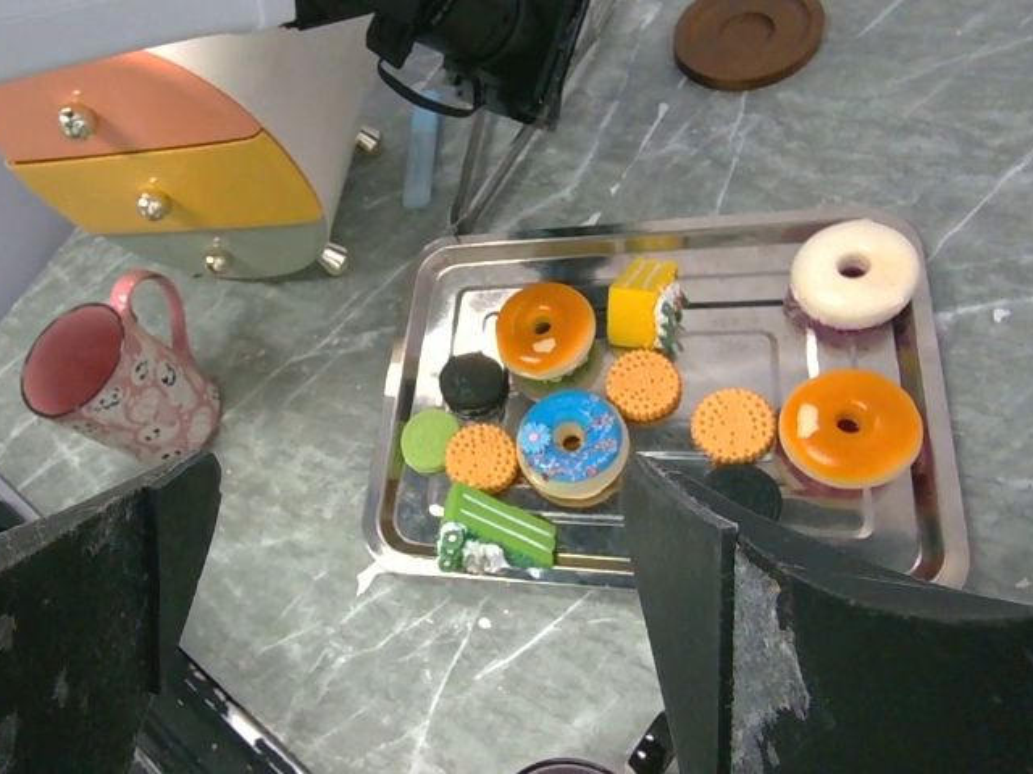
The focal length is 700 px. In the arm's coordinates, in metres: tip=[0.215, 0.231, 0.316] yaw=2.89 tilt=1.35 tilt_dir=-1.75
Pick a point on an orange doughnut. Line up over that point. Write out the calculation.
Orange doughnut: pixel (848, 415)
Going straight down, the gripper lands at: (598, 641)
Gap right in the image ≈ 0.153 m
Gap up in the image ≈ 0.111 m
Image right, in the arm's axes = (cos(yaw), sin(yaw)) = (cos(2.89), sin(2.89)) = (-0.969, 0.249)
Image up, in the arm's axes = (-sin(yaw), cos(yaw)) = (-0.249, -0.969)
Move = gap right × image right + gap up × image up = 0.153 × (-0.969, 0.249) + 0.111 × (-0.249, -0.969) = (-0.176, -0.069) m
New position = tip + move = (0.215, 0.231) + (-0.176, -0.069) = (0.039, 0.162) m
Distance to move = √((-0.176)² + (-0.069)²) = 0.189 m
Lined up already (within 0.02 m)? 0.189 ≥ 0.02, so no
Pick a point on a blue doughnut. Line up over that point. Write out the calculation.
Blue doughnut: pixel (572, 410)
Going straight down, the gripper lands at: (598, 641)
Gap right in the image ≈ 0.001 m
Gap up in the image ≈ 0.132 m
Image right, in the arm's axes = (cos(yaw), sin(yaw)) = (cos(2.89), sin(2.89)) = (-0.969, 0.249)
Image up, in the arm's axes = (-sin(yaw), cos(yaw)) = (-0.249, -0.969)
Move = gap right × image right + gap up × image up = 0.001 × (-0.969, 0.249) + 0.132 × (-0.249, -0.969) = (-0.034, -0.128) m
New position = tip + move = (0.215, 0.231) + (-0.034, -0.128) = (0.181, 0.103) m
Distance to move = √((-0.034)² + (-0.128)²) = 0.132 m
Lined up already (within 0.02 m)? 0.132 ≥ 0.02, so no
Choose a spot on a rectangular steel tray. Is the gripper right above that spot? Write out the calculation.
Rectangular steel tray: pixel (901, 528)
Going straight down, the gripper lands at: (598, 641)
Gap right in the image ≈ 0.171 m
Gap up in the image ≈ 0.051 m
Image right, in the arm's axes = (cos(yaw), sin(yaw)) = (cos(2.89), sin(2.89)) = (-0.969, 0.249)
Image up, in the arm's axes = (-sin(yaw), cos(yaw)) = (-0.249, -0.969)
Move = gap right × image right + gap up × image up = 0.171 × (-0.969, 0.249) + 0.051 × (-0.249, -0.969) = (-0.178, -0.007) m
New position = tip + move = (0.215, 0.231) + (-0.178, -0.007) = (0.037, 0.224) m
Distance to move = √((-0.178)² + (-0.007)²) = 0.178 m
Lined up (within 0.02 m)? 0.178 ≥ 0.02, so no
